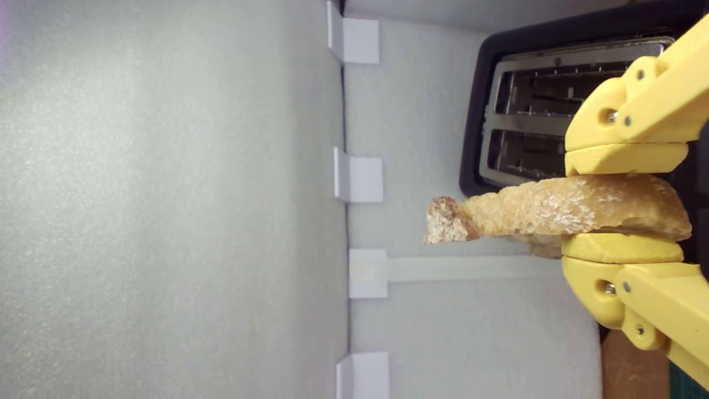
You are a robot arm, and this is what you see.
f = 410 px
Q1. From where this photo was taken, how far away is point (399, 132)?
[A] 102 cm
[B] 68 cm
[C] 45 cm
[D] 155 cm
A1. B

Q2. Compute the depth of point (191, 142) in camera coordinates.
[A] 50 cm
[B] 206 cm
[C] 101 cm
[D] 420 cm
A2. A

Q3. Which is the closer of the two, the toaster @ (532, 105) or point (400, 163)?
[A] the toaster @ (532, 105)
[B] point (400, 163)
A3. A

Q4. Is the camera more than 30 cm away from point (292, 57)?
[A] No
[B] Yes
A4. B

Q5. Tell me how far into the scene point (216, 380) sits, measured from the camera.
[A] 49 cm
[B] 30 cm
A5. A

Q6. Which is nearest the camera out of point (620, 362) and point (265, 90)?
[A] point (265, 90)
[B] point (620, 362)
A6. A

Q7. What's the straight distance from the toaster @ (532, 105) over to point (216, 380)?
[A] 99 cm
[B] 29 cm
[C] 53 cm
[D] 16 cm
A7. C

